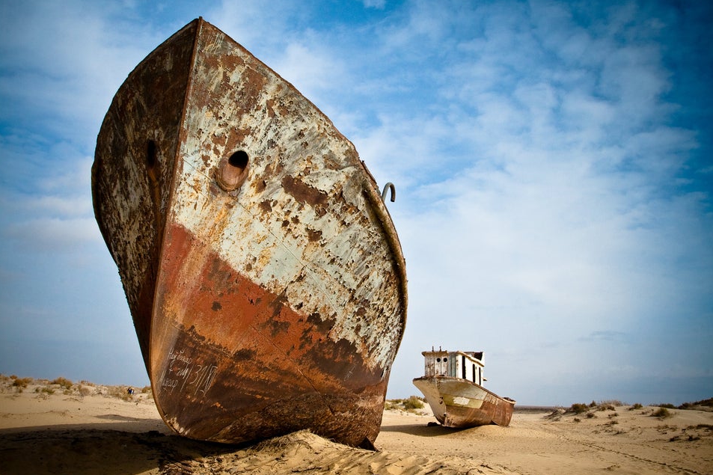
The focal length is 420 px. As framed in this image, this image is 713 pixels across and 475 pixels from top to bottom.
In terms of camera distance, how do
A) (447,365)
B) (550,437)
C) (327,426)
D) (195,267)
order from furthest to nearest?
(447,365), (550,437), (327,426), (195,267)

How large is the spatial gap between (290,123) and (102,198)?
243cm

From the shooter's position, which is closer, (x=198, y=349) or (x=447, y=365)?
(x=198, y=349)

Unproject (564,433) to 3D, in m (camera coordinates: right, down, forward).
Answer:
(5.45, 5.14, 10.89)

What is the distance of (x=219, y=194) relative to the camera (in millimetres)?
3308

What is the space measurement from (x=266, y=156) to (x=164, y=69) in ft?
3.42

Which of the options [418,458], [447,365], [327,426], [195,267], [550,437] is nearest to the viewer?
[195,267]

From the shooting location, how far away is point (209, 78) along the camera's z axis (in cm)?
324

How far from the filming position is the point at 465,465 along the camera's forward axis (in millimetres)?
3687

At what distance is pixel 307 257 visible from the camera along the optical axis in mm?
3813

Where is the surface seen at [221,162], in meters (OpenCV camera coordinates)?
(-1.07, -0.59, 3.30)

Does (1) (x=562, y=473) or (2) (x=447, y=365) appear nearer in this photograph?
(1) (x=562, y=473)

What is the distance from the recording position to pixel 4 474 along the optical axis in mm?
3460

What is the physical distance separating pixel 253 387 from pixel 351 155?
7.59ft

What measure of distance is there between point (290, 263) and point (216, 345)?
908mm

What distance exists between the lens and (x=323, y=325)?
13.4 ft

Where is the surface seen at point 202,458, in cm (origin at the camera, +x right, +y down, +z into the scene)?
(-157, 225, 424)

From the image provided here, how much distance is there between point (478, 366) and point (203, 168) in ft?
38.3

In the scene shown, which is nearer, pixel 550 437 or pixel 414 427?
pixel 550 437

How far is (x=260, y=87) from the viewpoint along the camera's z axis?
3454 millimetres

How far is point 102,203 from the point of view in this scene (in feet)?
14.9

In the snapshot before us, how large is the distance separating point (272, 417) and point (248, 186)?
2.26m

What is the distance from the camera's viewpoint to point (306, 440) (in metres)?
4.21
